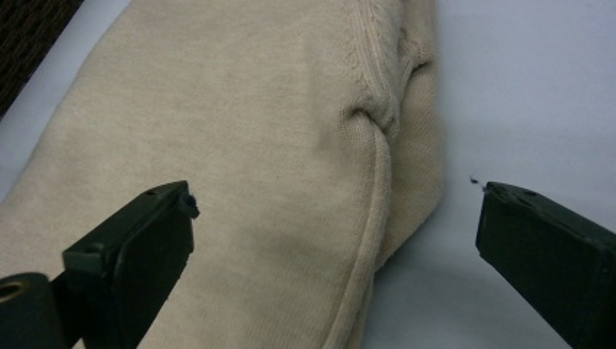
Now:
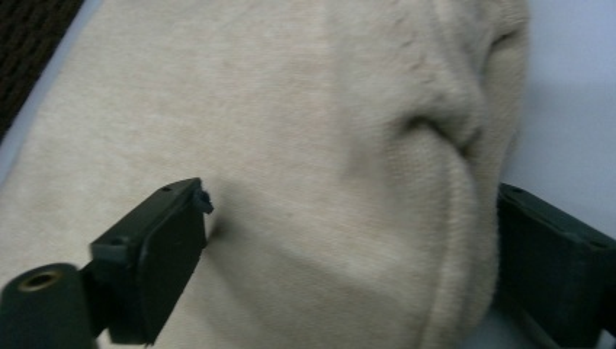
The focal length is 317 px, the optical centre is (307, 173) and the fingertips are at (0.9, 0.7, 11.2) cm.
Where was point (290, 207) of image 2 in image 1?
[278, 173]
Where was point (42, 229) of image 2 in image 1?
[71, 200]
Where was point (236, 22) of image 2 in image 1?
[237, 45]
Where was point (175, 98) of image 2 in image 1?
[188, 98]
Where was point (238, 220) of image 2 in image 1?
[238, 184]
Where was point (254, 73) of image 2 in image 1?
[252, 82]
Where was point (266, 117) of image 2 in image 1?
[260, 113]
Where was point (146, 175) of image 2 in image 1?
[165, 155]
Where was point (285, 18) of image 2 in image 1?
[275, 45]
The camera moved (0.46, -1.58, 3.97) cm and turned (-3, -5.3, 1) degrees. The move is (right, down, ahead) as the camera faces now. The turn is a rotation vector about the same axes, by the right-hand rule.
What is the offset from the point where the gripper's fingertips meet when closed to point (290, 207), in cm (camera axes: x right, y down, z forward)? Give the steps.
Match in image 1: (278, 173)
Lens distortion: small
With the camera's turn undone = (278, 173) rotated by (3, 5.3, -1) degrees = (307, 157)
Shift in y = 157 - 207 = -50 px
Pixels from centre = 157 - 173 = -16 px
Depth = (focal length × move down - pixels from centre × move ahead) / shift = (317 × (-1.58) - (-16) × 3.97) / (-50) = (-500.86 - (-63.52)) / (-50) = -437.34 / (-50) = 8.7 cm
Right of the camera = (x - centre x) × depth / focal length = (290 - 307) × 8.7 / 317 = -0.5 cm
Down from the camera = (y - centre y) × depth / focal length = (207 - 173) × 8.7 / 317 = 0.9 cm
Offset = (right, down, depth) - fingertips = (-0.5, 0.9, 8.7) - (0.9, 0.7, 11.2) = (-1.4, 0.2, -2.5) cm
If I closed now, would that point be between the fingertips? yes
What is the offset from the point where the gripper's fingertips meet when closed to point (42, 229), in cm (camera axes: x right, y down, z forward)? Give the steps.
Match in image 1: (71, 200)
Lens distortion: small
With the camera's turn undone = (71, 200) rotated by (3, 5.3, -1) degrees = (115, 186)
Shift in x = 115 - 42 = 73 px
Pixels from centre = 115 - 307 = -192 px
Depth = (focal length × move right - pixels from centre × move ahead) / shift = (317 × 0.46 - (-192) × 3.97) / 73 = (145.82 - (-762.24)) / 73 = 908.06 / 73 = 12.4 cm
Right of the camera = (x - centre x) × depth / focal length = (42 - 307) × 12.4 / 317 = -10.4 cm
Down from the camera = (y - centre y) × depth / focal length = (229 - 173) × 12.4 / 317 = 2.2 cm
Offset = (right, down, depth) - fingertips = (-10.4, 2.2, 12.4) - (0.9, 0.7, 11.2) = (-11.3, 1.5, 1.2) cm
If I closed now, would that point be between the fingertips? no
